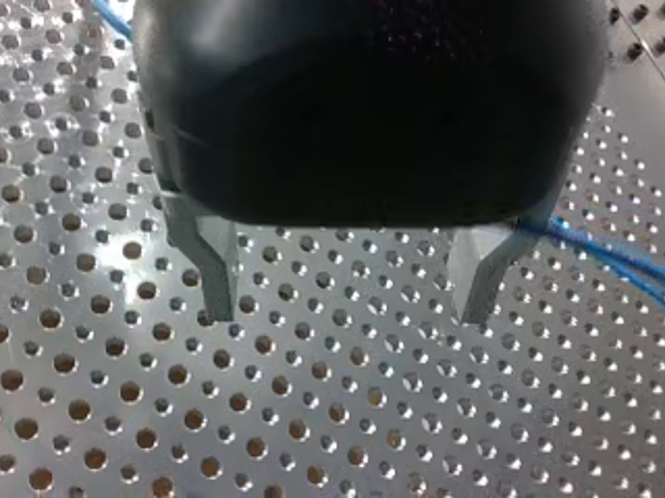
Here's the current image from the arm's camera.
**Question:** The table located at (11, 364) is how far from the camera? Tell me briefly.
**Answer:** Close to 242 mm.

**Question:** Estimate depth: point (175, 328). Tell me briefly.
**Answer:** About 268 mm from the camera.

**Question:** How far off is point (23, 241) from whoever took this picture? Tell me briefly.
**Answer:** It's roughly 266 mm from the lens.

